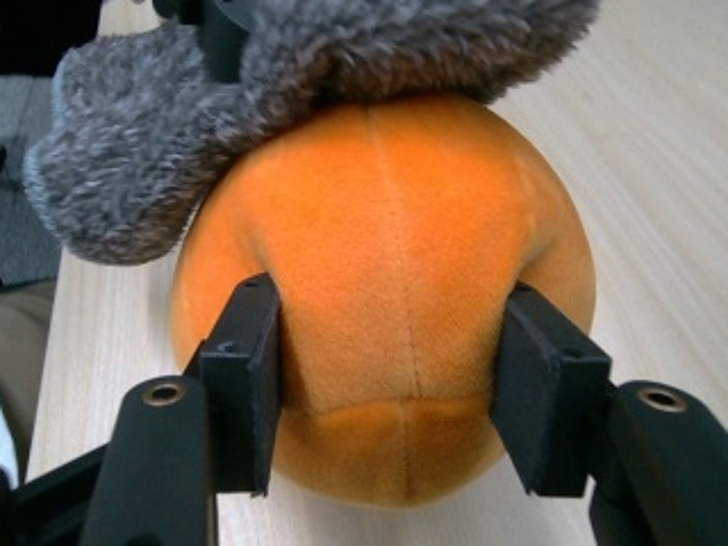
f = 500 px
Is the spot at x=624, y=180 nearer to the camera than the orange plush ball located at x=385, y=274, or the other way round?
the orange plush ball located at x=385, y=274
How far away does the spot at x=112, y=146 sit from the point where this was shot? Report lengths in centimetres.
~13.7 cm
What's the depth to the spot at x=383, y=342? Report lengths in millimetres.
~85 mm
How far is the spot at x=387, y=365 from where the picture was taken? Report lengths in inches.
~3.4 in
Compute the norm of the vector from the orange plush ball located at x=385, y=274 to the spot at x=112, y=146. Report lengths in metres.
~0.100 m
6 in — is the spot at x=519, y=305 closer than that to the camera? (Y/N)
Y
